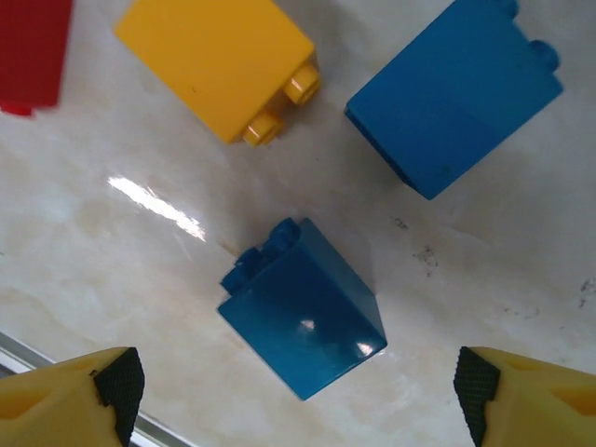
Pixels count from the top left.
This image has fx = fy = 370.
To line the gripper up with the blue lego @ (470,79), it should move 39 mm to the right and 67 mm up.
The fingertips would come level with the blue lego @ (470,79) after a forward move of 20 mm.
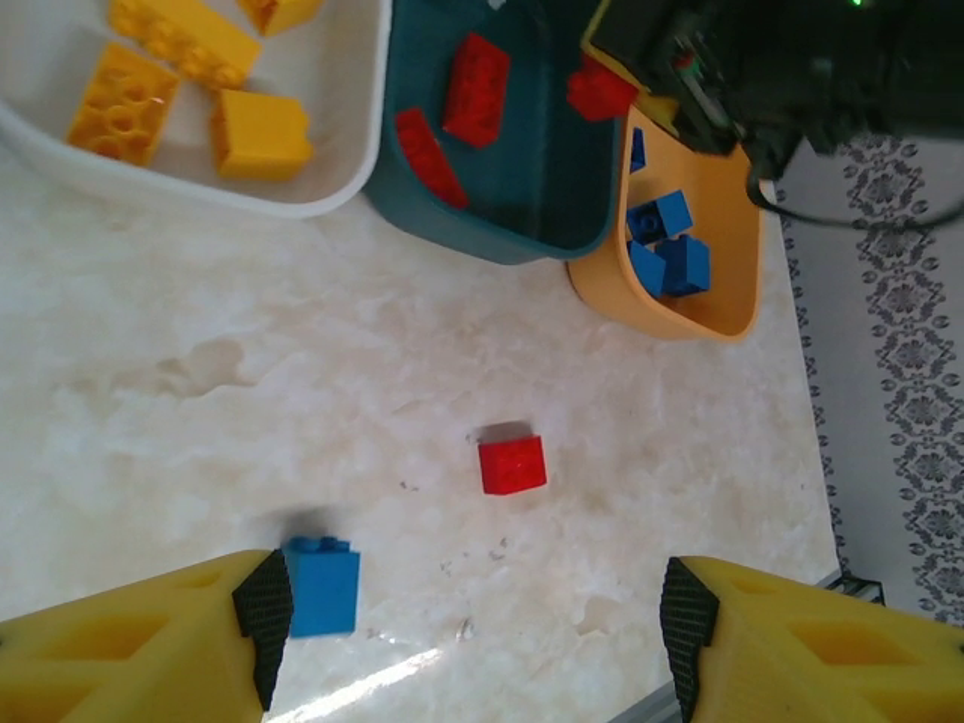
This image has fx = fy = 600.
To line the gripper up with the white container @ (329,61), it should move 85 mm to the left and 81 mm up.
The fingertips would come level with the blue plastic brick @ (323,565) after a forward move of 142 mm.
